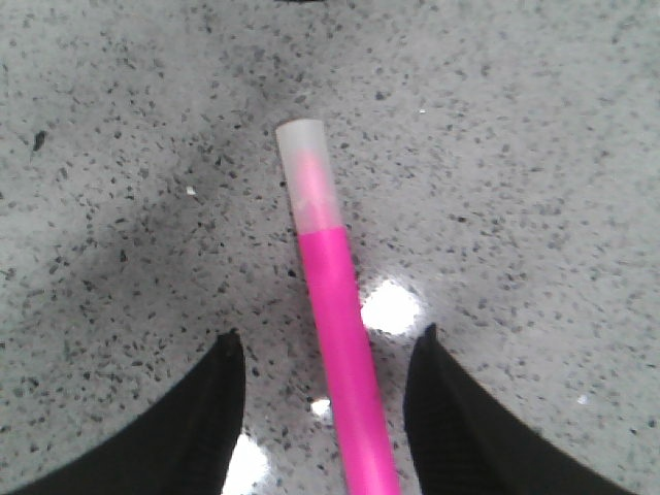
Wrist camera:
Need depth of the spot at (x=311, y=450) from the camera. (Unit: cm)
=> The depth at the spot at (x=311, y=450) is 16.6 cm.
Need depth of the spot at (x=324, y=194) from the camera. (Unit: cm)
=> The depth at the spot at (x=324, y=194) is 15.7 cm.
Need depth of the spot at (x=332, y=94) from the camera. (Unit: cm)
=> The depth at the spot at (x=332, y=94) is 17.1 cm.
